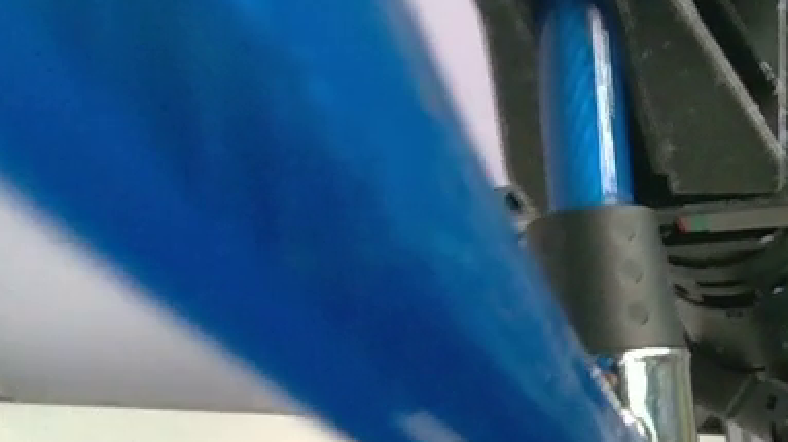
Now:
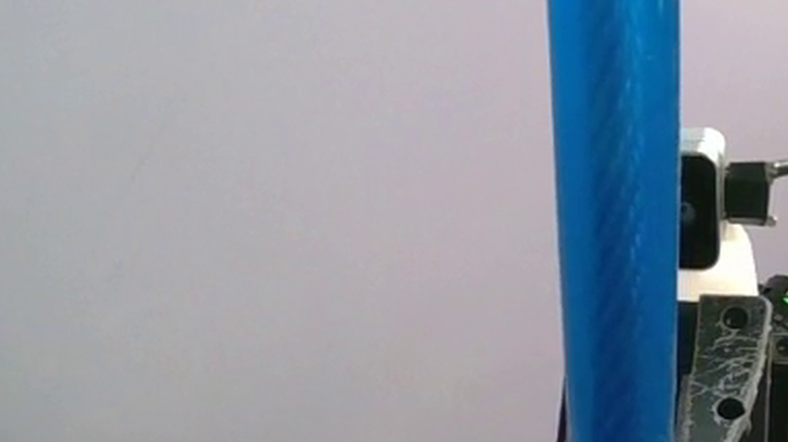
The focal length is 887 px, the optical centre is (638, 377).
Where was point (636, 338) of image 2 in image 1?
moved
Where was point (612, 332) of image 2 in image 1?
moved
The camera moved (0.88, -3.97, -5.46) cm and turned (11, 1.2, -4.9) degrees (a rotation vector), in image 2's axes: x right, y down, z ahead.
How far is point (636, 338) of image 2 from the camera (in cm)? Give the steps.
Same point in image 1: it moved, so can't triangulate
Depth ≈ 9.3 cm
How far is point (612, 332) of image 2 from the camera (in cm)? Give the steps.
Same point in image 1: it moved, so can't triangulate
Depth ≈ 9.2 cm
